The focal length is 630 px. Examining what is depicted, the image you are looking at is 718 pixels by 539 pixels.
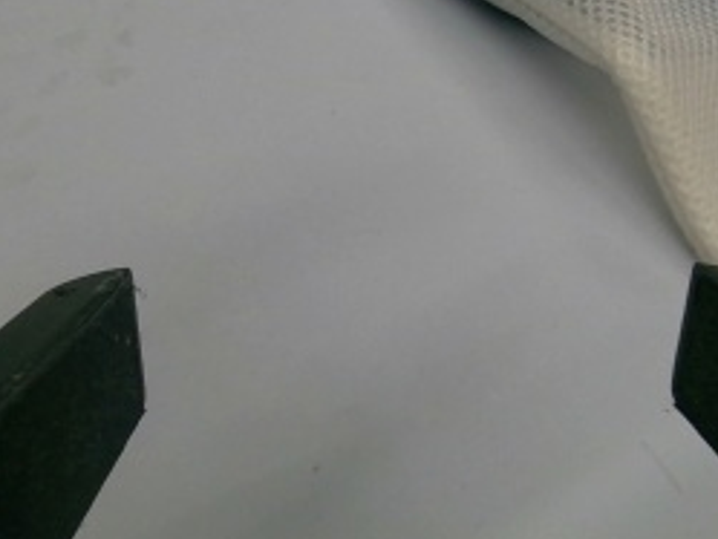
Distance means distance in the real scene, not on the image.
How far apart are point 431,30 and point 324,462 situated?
0.172m

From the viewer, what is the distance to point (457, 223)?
0.189m

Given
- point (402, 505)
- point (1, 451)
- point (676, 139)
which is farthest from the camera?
point (676, 139)

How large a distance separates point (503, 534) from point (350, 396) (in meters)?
0.047

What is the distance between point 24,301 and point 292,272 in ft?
0.246

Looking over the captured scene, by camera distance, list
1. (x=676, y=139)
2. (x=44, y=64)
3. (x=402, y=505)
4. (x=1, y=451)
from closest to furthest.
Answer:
(x=1, y=451) < (x=402, y=505) < (x=676, y=139) < (x=44, y=64)

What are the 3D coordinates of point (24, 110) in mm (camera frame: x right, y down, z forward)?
(-118, -56, 215)

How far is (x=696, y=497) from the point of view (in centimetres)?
14.4

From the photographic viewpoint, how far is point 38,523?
0.069 meters

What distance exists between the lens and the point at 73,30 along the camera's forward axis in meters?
0.242

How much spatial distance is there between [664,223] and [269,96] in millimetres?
136

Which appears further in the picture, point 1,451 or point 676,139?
point 676,139

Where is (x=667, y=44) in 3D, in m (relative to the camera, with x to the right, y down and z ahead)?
(0.093, -0.068, 0.188)

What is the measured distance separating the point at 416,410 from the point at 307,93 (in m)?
0.122

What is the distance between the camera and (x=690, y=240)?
0.604ft

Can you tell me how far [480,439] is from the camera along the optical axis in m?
0.151

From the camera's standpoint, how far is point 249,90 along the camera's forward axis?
0.222 m

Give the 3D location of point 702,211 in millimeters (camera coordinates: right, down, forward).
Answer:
(98, -17, 180)

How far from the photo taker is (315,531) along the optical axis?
13.9cm

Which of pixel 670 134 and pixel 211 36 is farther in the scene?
pixel 211 36

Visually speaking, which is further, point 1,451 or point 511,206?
point 511,206

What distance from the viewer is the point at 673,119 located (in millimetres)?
182

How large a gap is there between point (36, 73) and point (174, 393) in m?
0.145
